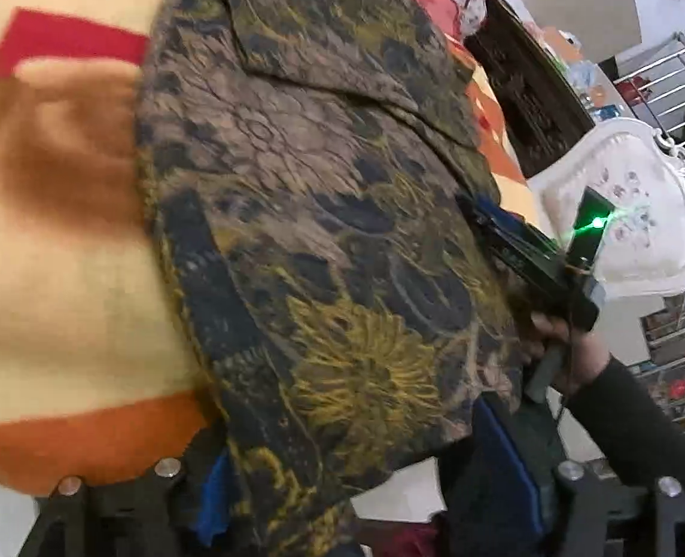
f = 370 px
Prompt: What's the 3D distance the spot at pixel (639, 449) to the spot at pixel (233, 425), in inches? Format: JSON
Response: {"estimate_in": 16.1}

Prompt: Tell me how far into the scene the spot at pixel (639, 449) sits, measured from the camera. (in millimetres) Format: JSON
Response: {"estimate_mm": 262}

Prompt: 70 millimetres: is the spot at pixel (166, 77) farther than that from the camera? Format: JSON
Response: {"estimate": true}

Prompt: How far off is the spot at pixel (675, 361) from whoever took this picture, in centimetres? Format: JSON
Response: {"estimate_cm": 137.1}

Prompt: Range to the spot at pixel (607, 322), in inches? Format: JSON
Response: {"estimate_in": 65.6}

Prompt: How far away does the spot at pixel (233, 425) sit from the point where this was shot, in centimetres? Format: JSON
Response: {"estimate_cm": 9.6}

